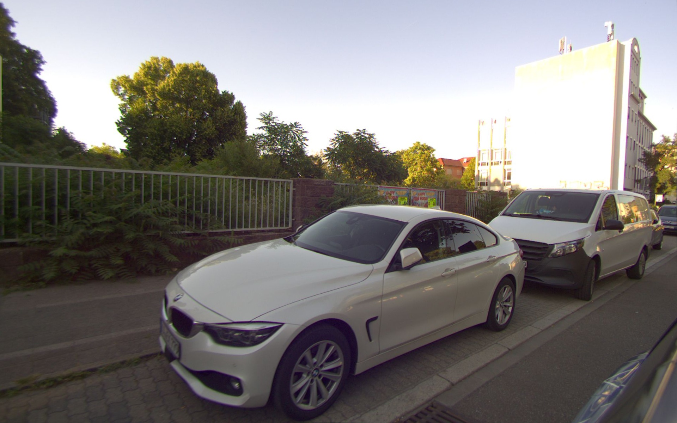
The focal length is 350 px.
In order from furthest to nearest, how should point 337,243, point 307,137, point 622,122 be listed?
1. point 622,122
2. point 307,137
3. point 337,243

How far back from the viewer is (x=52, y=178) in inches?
235

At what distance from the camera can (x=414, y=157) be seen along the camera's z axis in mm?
73278

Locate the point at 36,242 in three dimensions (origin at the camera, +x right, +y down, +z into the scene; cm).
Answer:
(-457, 52, 538)

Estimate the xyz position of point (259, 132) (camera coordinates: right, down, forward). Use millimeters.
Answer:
(-4672, -4506, 21868)

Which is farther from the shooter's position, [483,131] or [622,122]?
[483,131]

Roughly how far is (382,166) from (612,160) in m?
39.4

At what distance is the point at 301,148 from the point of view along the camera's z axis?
23.3 metres

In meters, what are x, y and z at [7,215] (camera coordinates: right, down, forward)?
(-4.72, 0.11, 5.05)

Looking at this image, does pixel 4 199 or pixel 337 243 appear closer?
pixel 337 243

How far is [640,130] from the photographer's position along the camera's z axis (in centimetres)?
4885

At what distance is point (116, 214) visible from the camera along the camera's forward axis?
543 centimetres

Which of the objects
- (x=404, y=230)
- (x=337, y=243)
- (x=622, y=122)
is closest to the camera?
(x=404, y=230)

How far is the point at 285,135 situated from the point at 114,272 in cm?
1794

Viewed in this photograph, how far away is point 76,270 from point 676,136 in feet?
209

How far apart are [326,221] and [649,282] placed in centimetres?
722

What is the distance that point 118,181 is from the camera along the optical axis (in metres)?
5.50

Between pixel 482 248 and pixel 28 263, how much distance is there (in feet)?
19.9

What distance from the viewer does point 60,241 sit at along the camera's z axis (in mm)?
5037

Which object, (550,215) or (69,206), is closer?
(69,206)

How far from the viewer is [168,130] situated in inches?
1710

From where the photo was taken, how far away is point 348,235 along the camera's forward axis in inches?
185

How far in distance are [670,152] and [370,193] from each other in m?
58.1
